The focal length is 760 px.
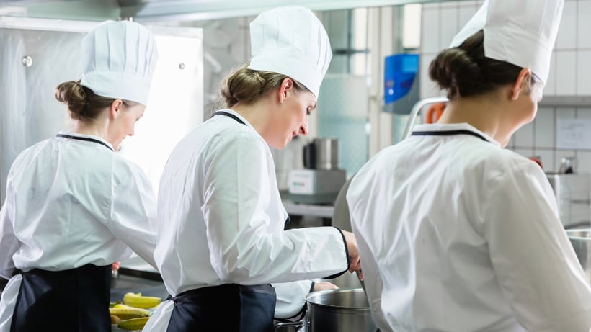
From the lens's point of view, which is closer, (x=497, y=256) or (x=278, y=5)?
(x=497, y=256)

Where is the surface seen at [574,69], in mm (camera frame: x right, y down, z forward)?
(1543, -533, 4199)

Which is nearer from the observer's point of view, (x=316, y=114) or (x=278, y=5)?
(x=278, y=5)

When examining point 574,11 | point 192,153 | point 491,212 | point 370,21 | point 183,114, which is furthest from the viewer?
point 370,21

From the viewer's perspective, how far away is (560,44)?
425 centimetres

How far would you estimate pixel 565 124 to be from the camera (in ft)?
14.5

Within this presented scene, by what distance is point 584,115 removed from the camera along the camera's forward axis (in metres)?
4.35

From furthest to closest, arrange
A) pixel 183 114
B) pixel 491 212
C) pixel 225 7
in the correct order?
1. pixel 183 114
2. pixel 225 7
3. pixel 491 212

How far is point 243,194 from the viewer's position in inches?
58.6

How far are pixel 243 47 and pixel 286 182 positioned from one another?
107cm

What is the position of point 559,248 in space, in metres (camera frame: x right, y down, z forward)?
(0.43, 0.13, 1.24)

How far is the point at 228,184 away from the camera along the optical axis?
4.90 ft

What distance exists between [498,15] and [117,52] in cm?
131

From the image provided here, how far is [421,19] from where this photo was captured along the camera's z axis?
4906 mm

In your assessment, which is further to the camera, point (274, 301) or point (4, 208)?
point (4, 208)

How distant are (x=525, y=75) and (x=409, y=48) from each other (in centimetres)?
393

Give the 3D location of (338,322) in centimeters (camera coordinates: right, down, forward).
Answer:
(9, 33, 158)

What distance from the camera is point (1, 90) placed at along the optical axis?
9.01ft

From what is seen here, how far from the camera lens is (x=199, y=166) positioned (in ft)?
5.12

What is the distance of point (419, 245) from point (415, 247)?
0.01 metres

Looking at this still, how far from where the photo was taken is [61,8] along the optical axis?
10.1ft

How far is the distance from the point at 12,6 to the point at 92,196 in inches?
41.1

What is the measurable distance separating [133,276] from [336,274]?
137 cm
